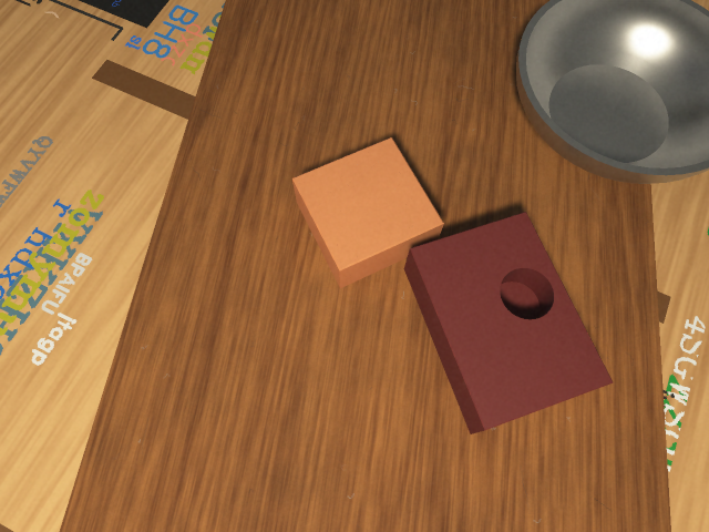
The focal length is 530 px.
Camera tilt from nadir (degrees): 21
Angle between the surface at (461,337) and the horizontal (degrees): 0
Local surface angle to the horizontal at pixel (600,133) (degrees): 0
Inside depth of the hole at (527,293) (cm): 2.2
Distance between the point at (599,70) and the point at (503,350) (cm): 21.5
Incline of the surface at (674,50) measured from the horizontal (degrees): 49
